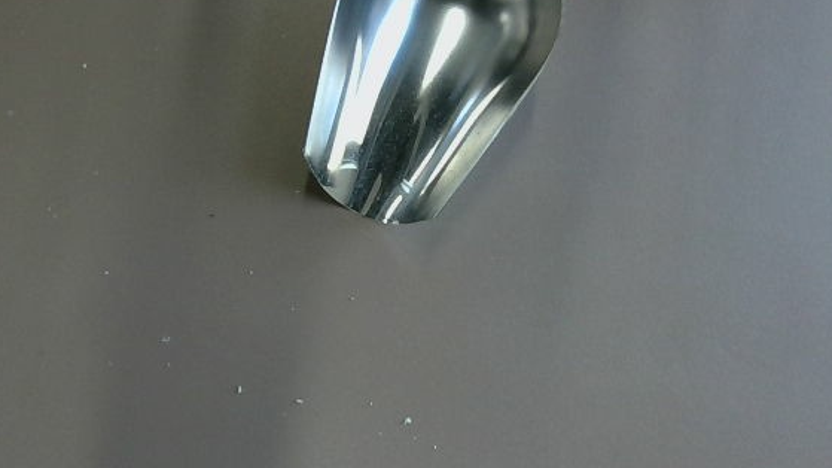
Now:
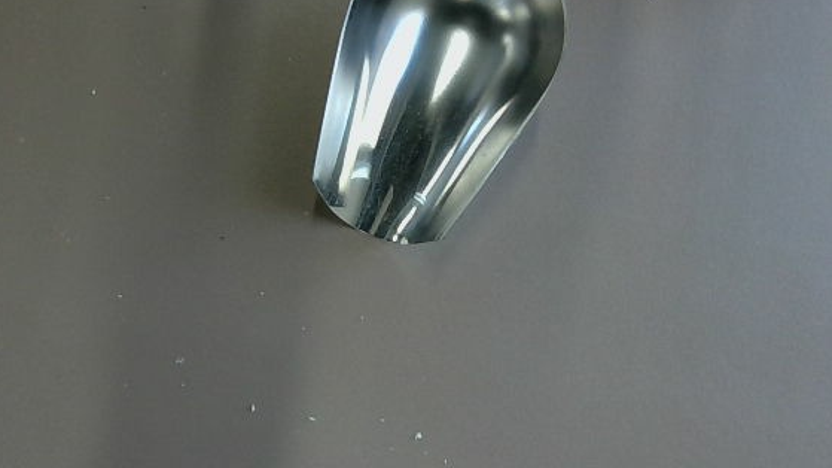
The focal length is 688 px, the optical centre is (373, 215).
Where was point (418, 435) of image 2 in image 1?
[408, 420]
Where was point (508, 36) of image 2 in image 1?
[505, 14]
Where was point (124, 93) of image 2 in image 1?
[115, 67]
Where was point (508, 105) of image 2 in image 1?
[503, 83]
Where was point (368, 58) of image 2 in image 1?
[361, 35]
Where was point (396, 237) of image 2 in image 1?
[386, 219]
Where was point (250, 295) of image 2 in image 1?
[239, 274]
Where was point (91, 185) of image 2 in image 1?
[80, 160]
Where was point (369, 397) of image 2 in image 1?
[359, 379]
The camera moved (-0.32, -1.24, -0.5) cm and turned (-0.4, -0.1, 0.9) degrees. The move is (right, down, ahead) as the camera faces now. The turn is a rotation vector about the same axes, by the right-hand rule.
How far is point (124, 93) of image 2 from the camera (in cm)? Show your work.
Match in image 1: (115, 67)
Lens distortion: small
Corrected for the turn = (115, 67) rotated by (0.4, 0.1, -0.9) degrees = (114, 66)
Parallax in y = 66 - 93 = -27 px
Pixels from centre = 66 - 215 = -149 px
Depth = (focal length × move down - pixels from centre × move ahead) / parallax = (688 × (-1.24) - (-149) × (-0.5)) / (-27) = (-853.12 - 74.5) / (-27) = -927.62 / (-27) = 34.4 cm
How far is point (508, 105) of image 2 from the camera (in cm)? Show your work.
Match in image 1: (503, 83)
Lens distortion: small
Corrected for the turn = (503, 83) rotated by (0.4, 0.1, -0.9) degrees = (502, 76)
Parallax in y = 76 - 105 = -29 px
Pixels from centre = 76 - 215 = -139 px
Depth = (focal length × move down - pixels from centre × move ahead) / parallax = (688 × (-1.24) - (-139) × (-0.5)) / (-29) = (-853.12 - 69.5) / (-29) = -922.62 / (-29) = 31.8 cm
